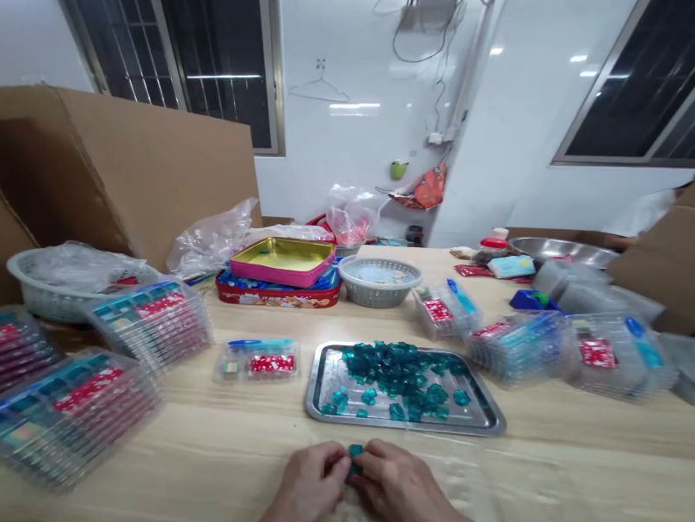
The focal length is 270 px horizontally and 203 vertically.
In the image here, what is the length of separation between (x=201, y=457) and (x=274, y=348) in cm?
22.7

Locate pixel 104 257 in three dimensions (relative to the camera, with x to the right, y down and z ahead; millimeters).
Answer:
(-459, -10, 469)

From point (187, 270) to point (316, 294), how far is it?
0.38 metres

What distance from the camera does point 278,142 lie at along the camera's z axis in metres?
1.89

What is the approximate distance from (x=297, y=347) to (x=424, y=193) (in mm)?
1657

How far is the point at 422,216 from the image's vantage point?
2.24 metres

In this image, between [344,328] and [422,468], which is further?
[344,328]

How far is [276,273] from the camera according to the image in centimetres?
65.9

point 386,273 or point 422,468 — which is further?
point 386,273

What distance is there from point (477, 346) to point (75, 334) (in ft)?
2.54

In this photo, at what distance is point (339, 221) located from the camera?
94.3 centimetres

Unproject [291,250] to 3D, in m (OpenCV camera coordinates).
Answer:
(-0.193, -0.045, 0.910)

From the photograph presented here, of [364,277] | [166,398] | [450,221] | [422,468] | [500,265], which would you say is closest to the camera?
[422,468]

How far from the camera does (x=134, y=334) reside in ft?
1.27

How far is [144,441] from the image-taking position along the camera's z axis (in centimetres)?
33.5

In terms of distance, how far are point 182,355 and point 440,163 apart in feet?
6.19

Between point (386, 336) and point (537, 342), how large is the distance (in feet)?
0.95

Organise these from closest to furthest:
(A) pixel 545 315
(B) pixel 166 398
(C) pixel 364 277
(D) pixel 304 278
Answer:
(B) pixel 166 398 → (A) pixel 545 315 → (D) pixel 304 278 → (C) pixel 364 277

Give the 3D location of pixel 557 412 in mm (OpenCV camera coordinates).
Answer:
(337, 325, 444)

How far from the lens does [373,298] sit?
27.72 inches

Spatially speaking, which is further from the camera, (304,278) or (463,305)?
(304,278)

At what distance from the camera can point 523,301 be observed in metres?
0.78

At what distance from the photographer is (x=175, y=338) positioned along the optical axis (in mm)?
457
